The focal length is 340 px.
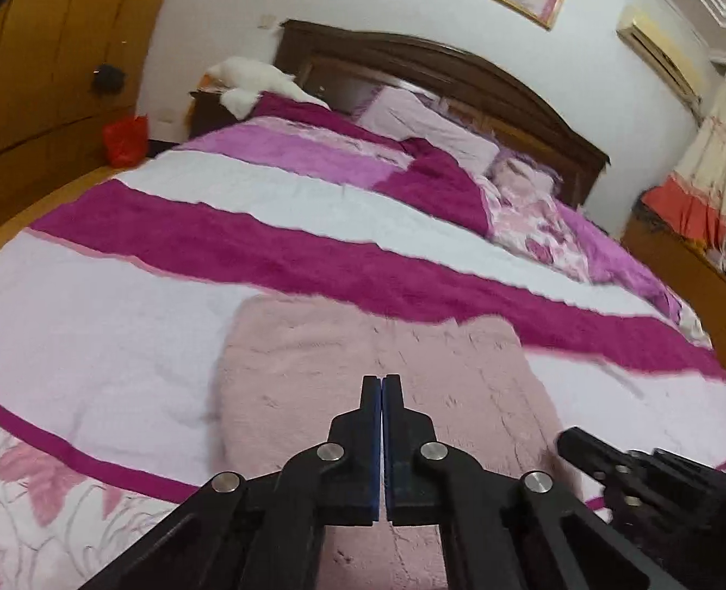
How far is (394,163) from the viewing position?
1082mm

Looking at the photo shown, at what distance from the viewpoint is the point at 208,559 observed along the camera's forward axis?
0.142ft

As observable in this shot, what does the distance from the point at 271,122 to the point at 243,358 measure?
116.7 centimetres

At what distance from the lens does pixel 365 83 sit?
4.808 ft

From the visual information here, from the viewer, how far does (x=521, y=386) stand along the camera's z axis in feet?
0.821

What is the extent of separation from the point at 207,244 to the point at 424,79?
5.441ft

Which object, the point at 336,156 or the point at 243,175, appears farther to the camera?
the point at 336,156

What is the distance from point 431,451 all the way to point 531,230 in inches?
32.33

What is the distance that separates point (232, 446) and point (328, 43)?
188.5 centimetres

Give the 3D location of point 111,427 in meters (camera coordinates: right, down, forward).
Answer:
(-0.163, 0.083, 0.158)

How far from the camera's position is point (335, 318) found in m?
0.251

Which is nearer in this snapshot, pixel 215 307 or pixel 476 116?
pixel 215 307

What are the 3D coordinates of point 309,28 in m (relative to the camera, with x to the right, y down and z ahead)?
(-0.306, -1.414, 1.351)

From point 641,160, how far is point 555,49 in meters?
1.016

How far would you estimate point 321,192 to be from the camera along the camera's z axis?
0.628 meters

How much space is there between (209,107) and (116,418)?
161.0cm

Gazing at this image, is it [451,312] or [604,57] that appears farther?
[604,57]

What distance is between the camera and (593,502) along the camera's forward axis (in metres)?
0.191

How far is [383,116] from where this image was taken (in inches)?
57.32

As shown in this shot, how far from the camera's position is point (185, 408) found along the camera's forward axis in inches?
7.59

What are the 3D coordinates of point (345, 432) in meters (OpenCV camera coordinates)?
(-0.005, 0.039, 0.090)

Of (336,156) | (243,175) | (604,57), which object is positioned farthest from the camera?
(604,57)

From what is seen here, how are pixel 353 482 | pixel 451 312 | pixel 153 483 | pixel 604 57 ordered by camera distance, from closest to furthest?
pixel 353 482 → pixel 153 483 → pixel 451 312 → pixel 604 57
